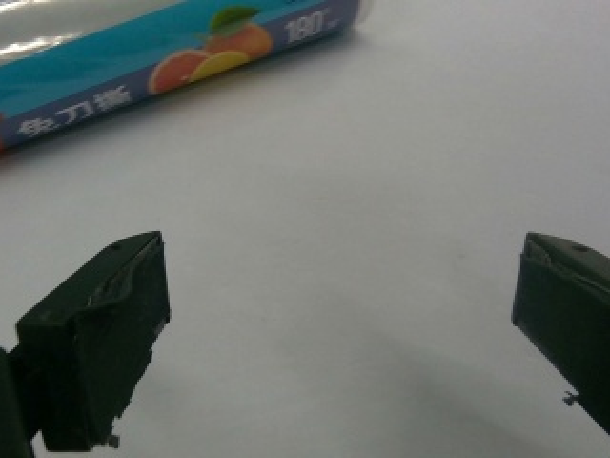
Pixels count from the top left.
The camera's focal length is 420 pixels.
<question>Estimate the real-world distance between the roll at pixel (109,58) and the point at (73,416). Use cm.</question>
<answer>Close to 16.6 centimetres.</answer>
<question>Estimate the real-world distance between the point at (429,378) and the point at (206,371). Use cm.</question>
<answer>Close to 6.8 centimetres.</answer>
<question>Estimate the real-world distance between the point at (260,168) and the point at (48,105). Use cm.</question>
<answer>Close to 9.8 centimetres.</answer>
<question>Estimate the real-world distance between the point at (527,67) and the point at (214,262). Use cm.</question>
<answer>Close to 18.3 centimetres.</answer>
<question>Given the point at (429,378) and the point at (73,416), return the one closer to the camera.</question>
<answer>Closer: the point at (73,416)</answer>
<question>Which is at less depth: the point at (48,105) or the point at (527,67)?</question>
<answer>Should be the point at (48,105).</answer>
